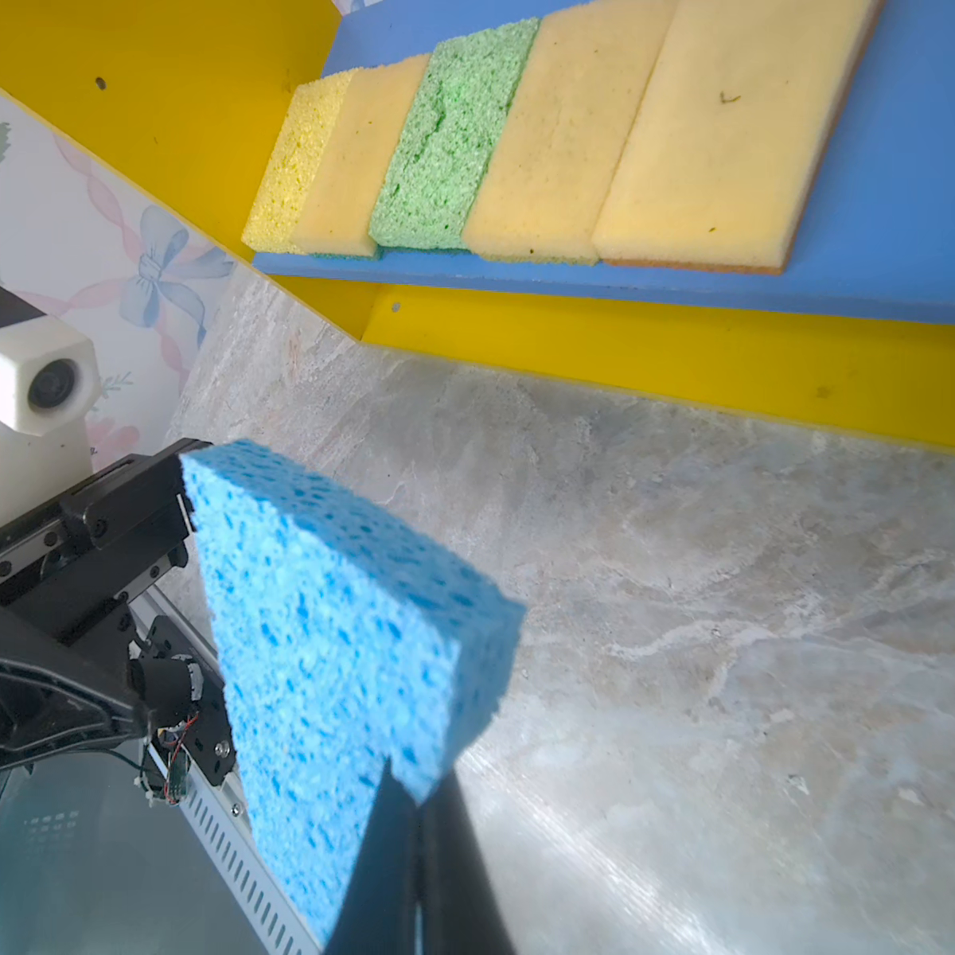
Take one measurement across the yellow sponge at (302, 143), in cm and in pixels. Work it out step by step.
Actual span ~ 12.6 cm
Edges: (268, 252), (324, 77)
Span in the image = sqrt((324 - 268)**2 + (252 - 77)**2) = 184 px
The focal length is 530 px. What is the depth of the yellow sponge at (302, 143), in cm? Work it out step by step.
Distance = focal length * actual span / span in the image = 530 * 12.6 / 184 = 36.3 cm
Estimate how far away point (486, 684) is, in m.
0.074
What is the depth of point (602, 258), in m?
0.234
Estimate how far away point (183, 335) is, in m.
0.756
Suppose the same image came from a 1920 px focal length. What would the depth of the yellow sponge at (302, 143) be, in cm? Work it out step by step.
Distance = focal length * actual span / span in the image = 1920 * 12.6 / 184 = 131.5 cm
